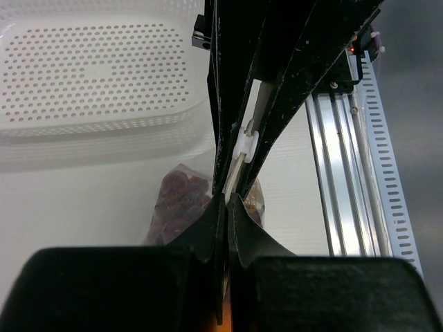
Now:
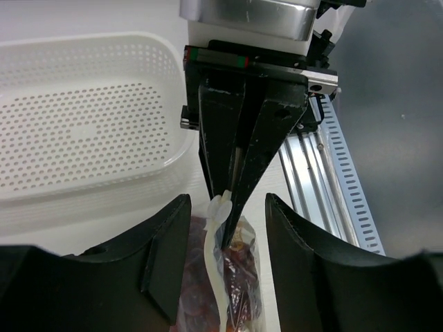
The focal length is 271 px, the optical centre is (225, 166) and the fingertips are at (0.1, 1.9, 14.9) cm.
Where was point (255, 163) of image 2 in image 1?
[297, 82]
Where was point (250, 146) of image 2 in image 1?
[295, 52]
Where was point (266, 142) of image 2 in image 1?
[317, 48]
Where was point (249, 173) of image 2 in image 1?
[287, 96]
